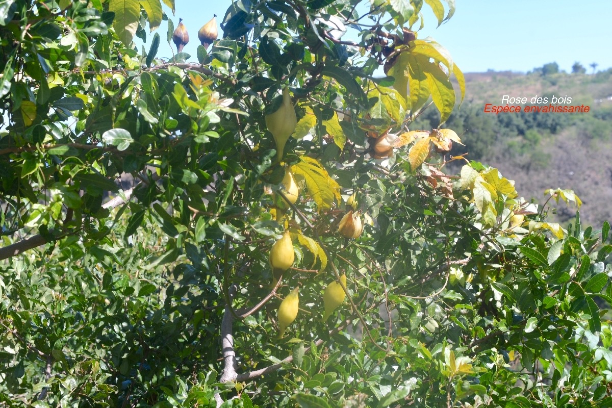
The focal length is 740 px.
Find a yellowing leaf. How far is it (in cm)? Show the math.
Pixel: (440, 91)
Endpoints: (431, 63), (448, 118)
Size in pixels = √((448 − 431)² + (118 − 63)²) = 58 px
Physical size ≈ 4.8 cm
Distance = focal length × physical size ÷ size in pixels = 740 × 4.8 ÷ 58 = 61.2 cm
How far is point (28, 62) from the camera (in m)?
0.58
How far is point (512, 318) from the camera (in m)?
0.73
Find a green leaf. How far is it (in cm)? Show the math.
Pixel: (346, 82)
Endpoints: (325, 66), (367, 100)
Size in pixels = √((367 − 325)² + (100 − 66)²) = 54 px
Physical size ≈ 4.4 cm
Distance = focal length × physical size ÷ size in pixels = 740 × 4.4 ÷ 54 = 60.3 cm
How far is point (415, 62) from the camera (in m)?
0.61
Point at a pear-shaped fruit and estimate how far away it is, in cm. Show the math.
Pixel: (282, 123)
Endpoints: (278, 160), (287, 88)
Size in pixels = √((287 − 278)² + (160 − 88)²) = 73 px
Physical size ≈ 6.1 cm
Distance = focal length × physical size ÷ size in pixels = 740 × 6.1 ÷ 73 = 61.8 cm
